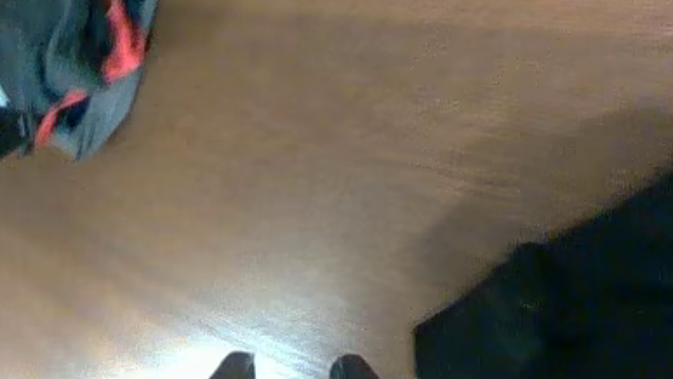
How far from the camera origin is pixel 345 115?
1.256 feet

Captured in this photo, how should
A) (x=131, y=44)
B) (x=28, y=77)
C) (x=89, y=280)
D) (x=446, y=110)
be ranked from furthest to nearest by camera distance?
(x=89, y=280) > (x=131, y=44) > (x=28, y=77) > (x=446, y=110)

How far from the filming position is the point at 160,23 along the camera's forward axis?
19.47 inches

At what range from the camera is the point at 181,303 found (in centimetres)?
46.6

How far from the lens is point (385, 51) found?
36.8cm

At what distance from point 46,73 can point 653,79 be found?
40.9cm

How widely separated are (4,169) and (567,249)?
63.4 centimetres

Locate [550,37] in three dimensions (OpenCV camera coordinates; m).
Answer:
(0.115, -0.083, 0.312)

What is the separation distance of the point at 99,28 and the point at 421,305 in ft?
1.064

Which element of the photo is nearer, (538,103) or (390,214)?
(538,103)

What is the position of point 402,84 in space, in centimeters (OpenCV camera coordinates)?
(4.1, -6.7, 36.0)

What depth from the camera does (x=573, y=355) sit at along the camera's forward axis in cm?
25.5

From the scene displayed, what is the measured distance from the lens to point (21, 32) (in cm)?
42.4

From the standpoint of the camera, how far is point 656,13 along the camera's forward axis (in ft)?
0.935

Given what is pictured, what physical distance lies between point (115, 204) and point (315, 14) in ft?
0.882

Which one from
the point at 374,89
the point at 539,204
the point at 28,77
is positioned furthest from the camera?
the point at 28,77

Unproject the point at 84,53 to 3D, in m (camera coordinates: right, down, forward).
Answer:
(-0.198, -0.107, 0.424)

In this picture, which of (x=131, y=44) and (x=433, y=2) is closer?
(x=433, y=2)

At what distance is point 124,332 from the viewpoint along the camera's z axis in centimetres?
50.9

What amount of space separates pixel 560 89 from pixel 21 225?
580 millimetres

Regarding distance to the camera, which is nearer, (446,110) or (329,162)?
(446,110)

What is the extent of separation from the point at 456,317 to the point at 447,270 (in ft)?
0.185

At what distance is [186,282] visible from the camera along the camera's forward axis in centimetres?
46.5
